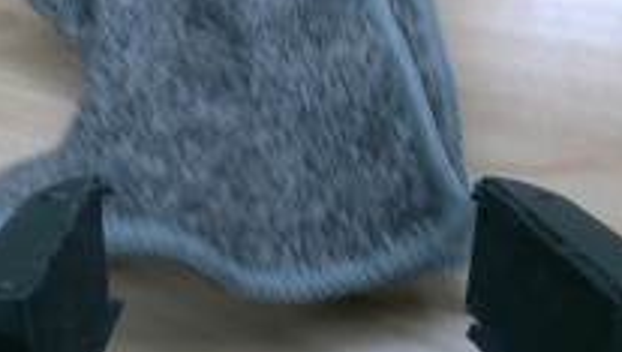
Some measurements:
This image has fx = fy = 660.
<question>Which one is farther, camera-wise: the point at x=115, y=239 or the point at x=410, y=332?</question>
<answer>the point at x=410, y=332</answer>
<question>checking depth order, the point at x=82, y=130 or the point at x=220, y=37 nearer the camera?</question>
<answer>the point at x=82, y=130</answer>
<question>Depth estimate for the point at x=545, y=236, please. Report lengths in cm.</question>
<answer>7.8 cm</answer>
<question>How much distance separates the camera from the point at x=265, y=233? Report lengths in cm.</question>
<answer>14.1 cm</answer>
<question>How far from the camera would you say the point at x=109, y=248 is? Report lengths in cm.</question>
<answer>11.7 cm</answer>
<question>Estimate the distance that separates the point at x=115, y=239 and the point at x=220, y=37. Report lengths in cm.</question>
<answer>7.3 cm</answer>
